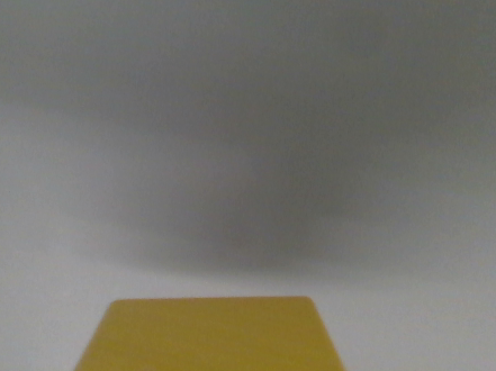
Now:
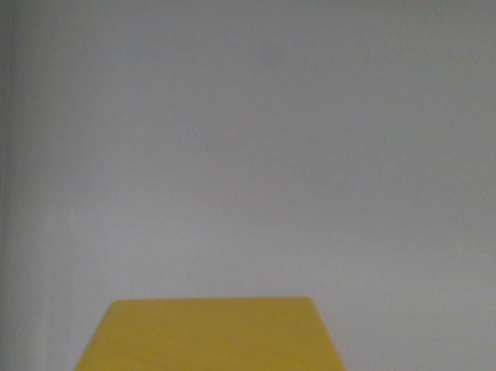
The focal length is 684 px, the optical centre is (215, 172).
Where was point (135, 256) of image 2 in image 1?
out of view
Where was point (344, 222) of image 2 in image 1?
out of view
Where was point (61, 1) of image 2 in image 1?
out of view
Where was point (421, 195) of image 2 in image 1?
out of view
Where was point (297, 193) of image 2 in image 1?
[407, 313]
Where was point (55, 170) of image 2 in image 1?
out of view
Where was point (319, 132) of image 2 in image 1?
[455, 190]
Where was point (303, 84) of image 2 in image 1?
[423, 95]
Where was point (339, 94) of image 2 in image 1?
out of view
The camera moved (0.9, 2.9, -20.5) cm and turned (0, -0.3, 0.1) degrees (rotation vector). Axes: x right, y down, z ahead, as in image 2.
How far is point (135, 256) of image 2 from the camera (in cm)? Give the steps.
In image 1: out of view, so can't triangulate
Depth by eye ≈ 41.3 cm
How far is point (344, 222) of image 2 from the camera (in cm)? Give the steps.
In image 1: out of view, so can't triangulate
Depth by eye ≈ 41.4 cm
